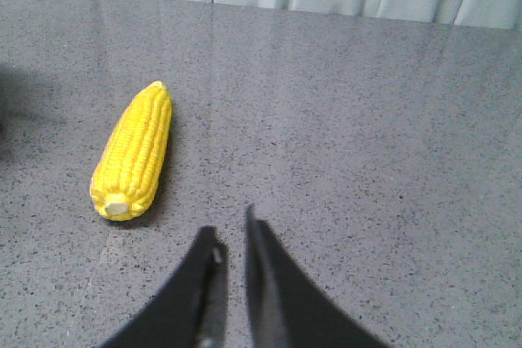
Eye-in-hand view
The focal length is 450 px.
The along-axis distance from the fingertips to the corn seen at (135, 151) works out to 0.228 m.
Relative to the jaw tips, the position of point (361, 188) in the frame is higher.
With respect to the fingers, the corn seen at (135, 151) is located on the left.
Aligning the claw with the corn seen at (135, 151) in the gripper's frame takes 0.076 m to the left and 0.066 m down.
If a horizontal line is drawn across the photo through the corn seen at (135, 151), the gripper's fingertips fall below it.
